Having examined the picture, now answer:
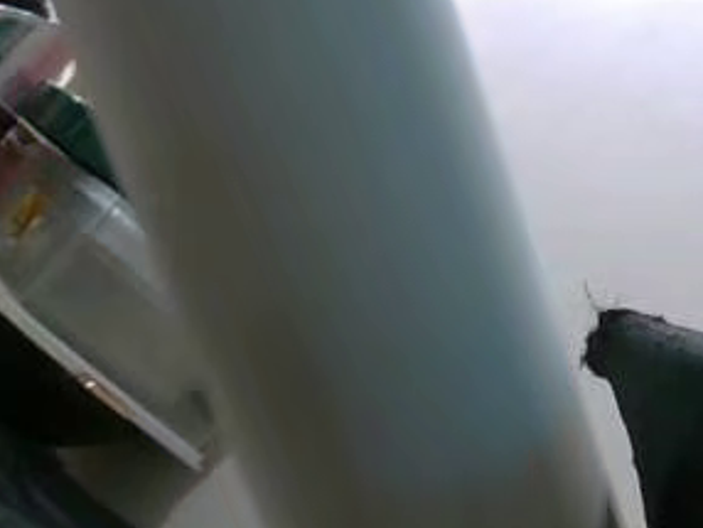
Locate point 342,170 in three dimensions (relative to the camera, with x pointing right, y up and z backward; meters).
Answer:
(-0.001, 0.007, -0.080)

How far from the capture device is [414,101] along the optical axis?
8.2 cm

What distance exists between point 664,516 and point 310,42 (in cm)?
5.0

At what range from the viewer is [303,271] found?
0.081 metres

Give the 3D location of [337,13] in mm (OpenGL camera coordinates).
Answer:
(-1, 20, -79)

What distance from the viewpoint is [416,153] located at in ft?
0.270

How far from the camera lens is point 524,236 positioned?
92 millimetres

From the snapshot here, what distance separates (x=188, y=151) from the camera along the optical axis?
0.080 meters

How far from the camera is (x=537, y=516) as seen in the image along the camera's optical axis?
0.088 meters

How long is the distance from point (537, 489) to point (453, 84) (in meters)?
0.035

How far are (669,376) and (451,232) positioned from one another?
0.023 meters

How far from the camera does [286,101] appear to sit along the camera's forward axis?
0.079 metres

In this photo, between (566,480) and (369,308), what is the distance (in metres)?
0.024

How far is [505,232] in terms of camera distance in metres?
0.088

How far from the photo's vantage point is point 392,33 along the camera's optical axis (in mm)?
81

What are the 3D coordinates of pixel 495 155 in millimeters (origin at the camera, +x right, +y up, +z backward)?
(12, 9, -90)
